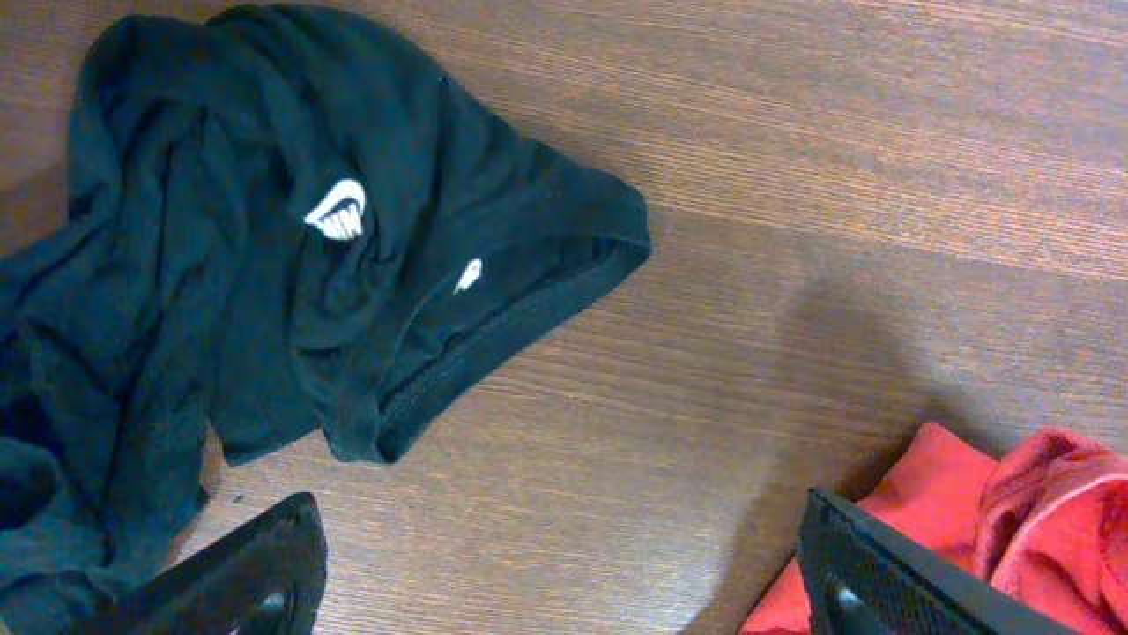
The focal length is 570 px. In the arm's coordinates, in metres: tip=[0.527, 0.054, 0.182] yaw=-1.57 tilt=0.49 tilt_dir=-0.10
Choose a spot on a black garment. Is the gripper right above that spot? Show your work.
Black garment: pixel (326, 244)
Spot straight below the gripper: (544, 397)
Error right in the image ≈ -0.100 m
Error up in the image ≈ 0.071 m
Image right, in the arm's axes = (cos(yaw), sin(yaw)) = (cos(-1.57), sin(-1.57)) = (0.001, -1.000)
Image up, in the arm's axes = (-sin(yaw), cos(yaw)) = (1.000, 0.001)
Move = error right × image right + error up × image up = -0.100 × (0.001, -1.000) + 0.071 × (1.000, 0.001) = (0.071, 0.100) m
Target = tip + move = (0.527, 0.054) + (0.071, 0.100) = (0.598, 0.154) m
Length of the move = √(0.071² + 0.100²) = 0.123 m
Lined up (within 0.02 m)? 0.123 ≥ 0.02, so no
